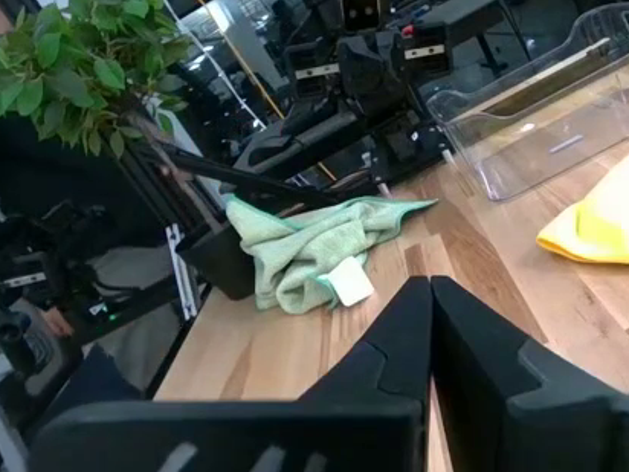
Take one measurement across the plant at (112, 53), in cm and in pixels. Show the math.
Real size ≈ 19.4 cm
Endpoints: (26, 118), (165, 14)
Size in the image = sqrt((165 - 26)^2 + (118 - 14)^2) = 174 px
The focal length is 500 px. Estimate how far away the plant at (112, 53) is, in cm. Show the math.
Distance from the camera = focal length * real size / size in the image = 500 * 19.4 / 174 = 55.7 cm
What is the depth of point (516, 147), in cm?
51.9
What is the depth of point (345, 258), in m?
0.532
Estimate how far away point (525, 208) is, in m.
0.506
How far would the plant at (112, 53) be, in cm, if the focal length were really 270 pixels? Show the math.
Distance from the camera = focal length * real size / size in the image = 270 * 19.4 / 174 = 30.1 cm
